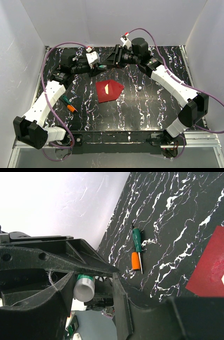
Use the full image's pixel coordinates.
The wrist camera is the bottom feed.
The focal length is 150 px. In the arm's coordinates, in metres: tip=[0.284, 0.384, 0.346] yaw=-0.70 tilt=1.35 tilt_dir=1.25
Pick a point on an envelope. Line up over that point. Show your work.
Envelope: pixel (218, 259)
Spot straight below the gripper: (96, 275)
Offset right in the picture ~ -0.003 m
Offset up in the picture ~ 0.056 m
Picture right, in the arm's axes = (cos(yaw), sin(yaw)) = (cos(-0.70), sin(-0.70)) = (0.765, -0.644)
Picture up, in the arm's axes = (-sin(yaw), cos(yaw)) = (0.644, 0.765)
Move = offset right * picture right + offset up * picture up = -0.003 * (0.765, -0.644) + 0.056 * (0.644, 0.765) = (0.034, 0.045) m
New position = tip + move = (0.284, 0.384) + (0.034, 0.045) = (0.318, 0.429) m
Distance to move = sqrt(0.034**2 + 0.045**2) = 0.056 m
Lined up before the move (within 0.02 m)? 0.056 >= 0.02, so no
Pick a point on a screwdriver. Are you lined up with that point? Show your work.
Screwdriver: pixel (137, 250)
Spot straight below the gripper: (96, 275)
Offset right in the picture ~ -0.225 m, after correcting for the viewing angle (in raw pixels, the point is right of the landing spot)
Offset up in the picture ~ 0.134 m
Picture right, in the arm's axes = (cos(yaw), sin(yaw)) = (cos(-0.70), sin(-0.70)) = (0.765, -0.644)
Picture up, in the arm's axes = (-sin(yaw), cos(yaw)) = (0.644, 0.765)
Move = offset right * picture right + offset up * picture up = -0.225 * (0.765, -0.644) + 0.134 * (0.644, 0.765) = (-0.086, 0.247) m
New position = tip + move = (0.284, 0.384) + (-0.086, 0.247) = (0.198, 0.631) m
Distance to move = sqrt((-0.086)**2 + 0.247**2) = 0.262 m
Lined up (within 0.02 m)? 0.262 >= 0.02, so no
